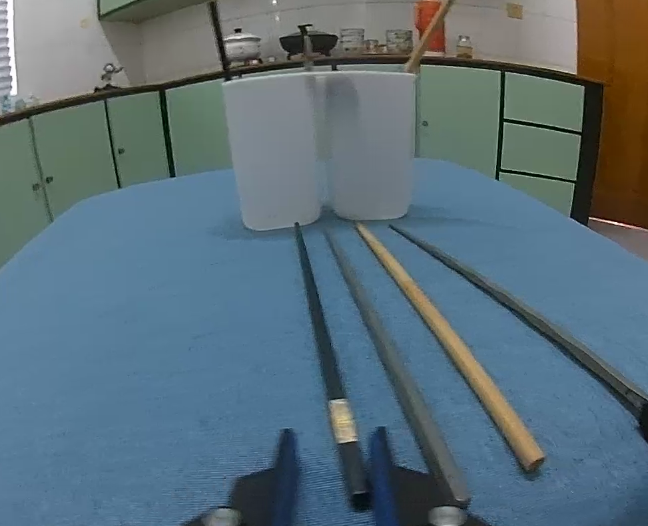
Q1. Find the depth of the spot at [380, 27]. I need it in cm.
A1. The spot at [380, 27] appears at a camera distance of 202.3 cm.

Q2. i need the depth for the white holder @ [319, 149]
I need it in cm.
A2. The z-distance from the camera to the white holder @ [319, 149] is 31.8 cm.

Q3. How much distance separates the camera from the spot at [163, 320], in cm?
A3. The photo places the spot at [163, 320] at a depth of 20.5 cm.

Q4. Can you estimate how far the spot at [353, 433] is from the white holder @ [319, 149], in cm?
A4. distance from the white holder @ [319, 149] to the spot at [353, 433] is roughly 24.2 cm

